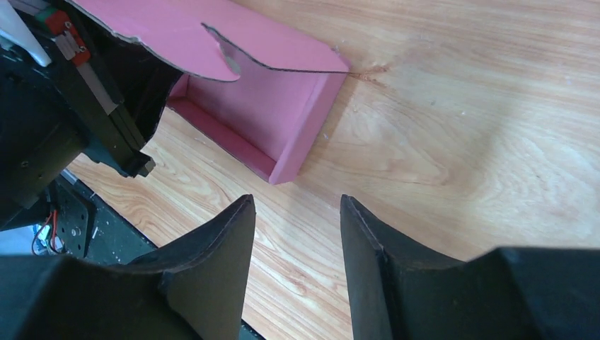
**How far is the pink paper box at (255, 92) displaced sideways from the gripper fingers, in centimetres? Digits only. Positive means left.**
2

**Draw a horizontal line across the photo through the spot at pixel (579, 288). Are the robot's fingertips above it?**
yes

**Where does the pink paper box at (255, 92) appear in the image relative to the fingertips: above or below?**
above

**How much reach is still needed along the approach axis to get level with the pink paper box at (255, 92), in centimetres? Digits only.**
9

